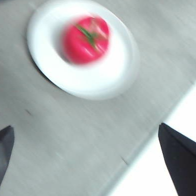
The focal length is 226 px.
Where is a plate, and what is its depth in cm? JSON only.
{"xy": [116, 72], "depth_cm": 39.4}
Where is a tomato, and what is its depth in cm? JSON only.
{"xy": [86, 39], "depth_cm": 35.3}
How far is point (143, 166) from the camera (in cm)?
34.8
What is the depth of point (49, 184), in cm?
29.3
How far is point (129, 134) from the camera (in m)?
0.361
